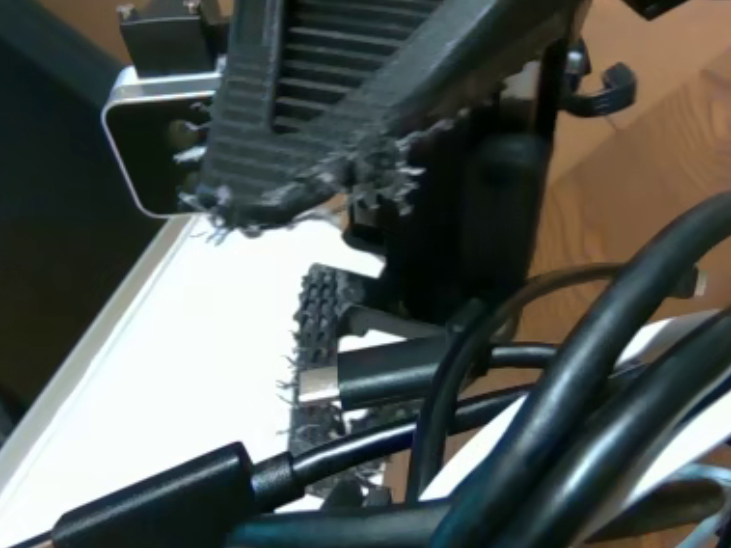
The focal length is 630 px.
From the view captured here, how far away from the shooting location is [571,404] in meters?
0.064

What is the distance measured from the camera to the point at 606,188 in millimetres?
794

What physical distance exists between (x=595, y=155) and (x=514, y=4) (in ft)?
2.738

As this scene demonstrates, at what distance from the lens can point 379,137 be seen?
0.096 meters

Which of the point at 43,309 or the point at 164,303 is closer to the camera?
the point at 164,303

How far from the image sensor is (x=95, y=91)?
940 mm

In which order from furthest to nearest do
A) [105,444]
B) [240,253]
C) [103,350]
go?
[240,253], [103,350], [105,444]

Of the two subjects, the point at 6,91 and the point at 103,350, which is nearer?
the point at 103,350

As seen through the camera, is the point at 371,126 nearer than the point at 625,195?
Yes

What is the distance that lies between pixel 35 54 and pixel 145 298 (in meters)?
0.438

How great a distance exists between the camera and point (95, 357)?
64.0 cm

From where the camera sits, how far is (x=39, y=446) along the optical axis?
1.820 ft

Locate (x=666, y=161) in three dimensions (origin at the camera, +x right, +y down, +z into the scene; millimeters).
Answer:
(356, -134, 724)

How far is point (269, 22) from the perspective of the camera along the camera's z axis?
11.0 cm

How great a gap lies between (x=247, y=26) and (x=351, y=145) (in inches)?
1.36

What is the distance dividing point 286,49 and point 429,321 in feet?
0.338

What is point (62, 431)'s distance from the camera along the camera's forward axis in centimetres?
57.2

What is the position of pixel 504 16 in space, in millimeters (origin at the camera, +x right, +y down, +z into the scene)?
(23, -43, 105)

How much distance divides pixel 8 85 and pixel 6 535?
0.652 m

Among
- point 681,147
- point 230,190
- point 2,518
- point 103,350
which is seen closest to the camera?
point 230,190

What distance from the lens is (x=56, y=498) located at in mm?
534

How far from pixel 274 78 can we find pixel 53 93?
94.6cm

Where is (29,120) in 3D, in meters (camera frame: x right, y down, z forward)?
(-0.471, -0.215, 0.914)
